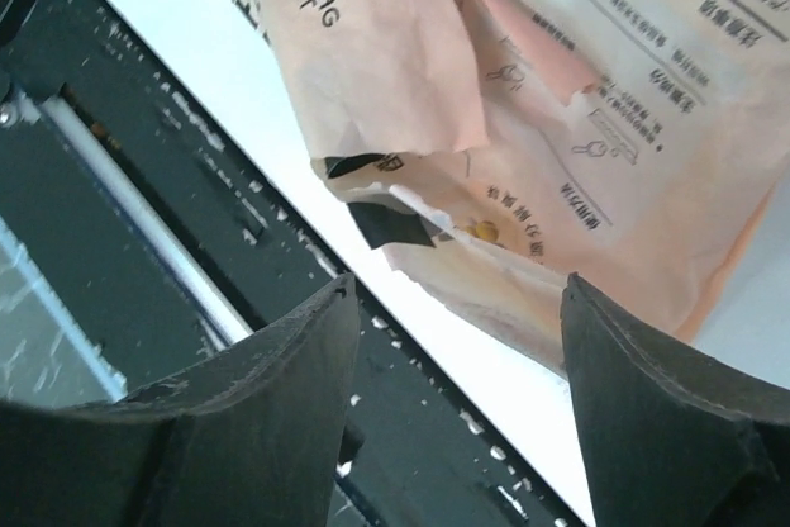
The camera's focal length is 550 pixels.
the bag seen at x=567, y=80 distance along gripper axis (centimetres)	6.8
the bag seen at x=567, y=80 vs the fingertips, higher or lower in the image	higher
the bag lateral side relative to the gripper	right
